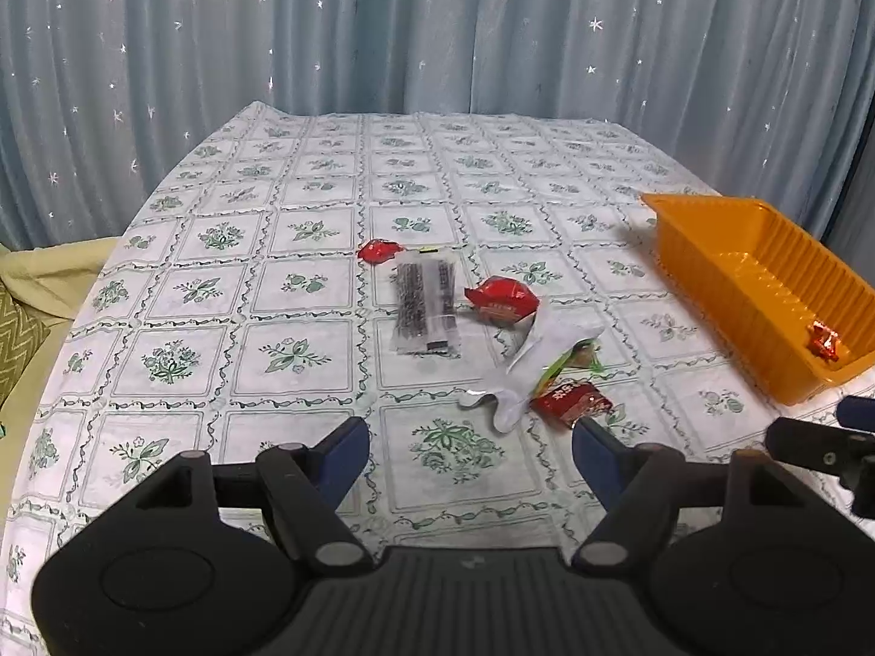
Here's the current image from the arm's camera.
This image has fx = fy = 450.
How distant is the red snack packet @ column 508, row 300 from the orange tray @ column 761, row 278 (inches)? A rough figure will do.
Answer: about 13 in
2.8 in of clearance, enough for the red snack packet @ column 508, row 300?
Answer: yes
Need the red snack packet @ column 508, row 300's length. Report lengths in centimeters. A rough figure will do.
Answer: about 5 cm
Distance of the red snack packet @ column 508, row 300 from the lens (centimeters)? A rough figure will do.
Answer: about 32 cm
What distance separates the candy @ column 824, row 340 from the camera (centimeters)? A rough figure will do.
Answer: about 34 cm
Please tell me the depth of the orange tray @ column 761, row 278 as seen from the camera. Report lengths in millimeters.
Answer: about 444 mm
